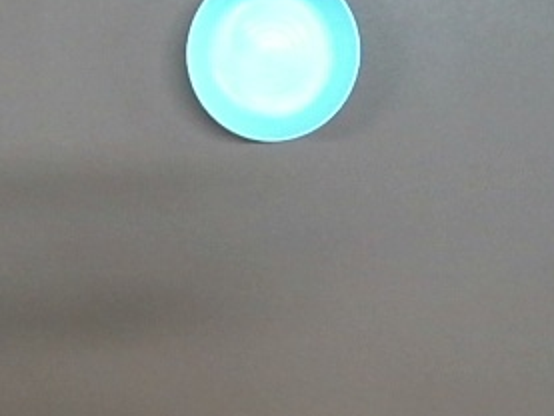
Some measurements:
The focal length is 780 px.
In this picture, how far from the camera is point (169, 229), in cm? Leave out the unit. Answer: 59.9
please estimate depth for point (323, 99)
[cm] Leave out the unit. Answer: 57.1
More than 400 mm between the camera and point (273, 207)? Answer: yes
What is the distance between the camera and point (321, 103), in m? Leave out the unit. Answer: 0.570
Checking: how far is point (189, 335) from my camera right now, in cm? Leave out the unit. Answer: 61.5
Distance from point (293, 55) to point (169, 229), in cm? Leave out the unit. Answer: 16.2
